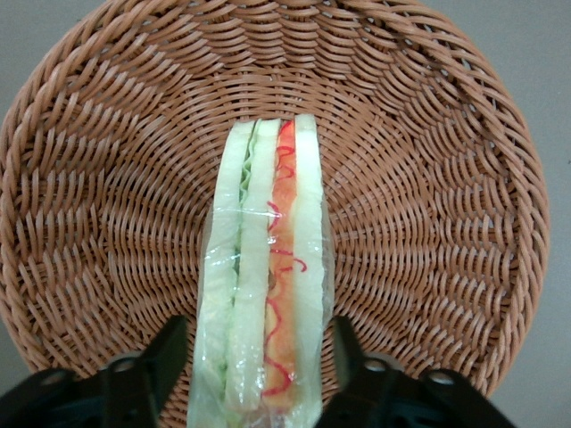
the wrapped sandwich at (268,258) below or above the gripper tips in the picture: Above.
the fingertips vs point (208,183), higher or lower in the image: Lower.
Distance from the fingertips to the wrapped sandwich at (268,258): 4 centimetres.
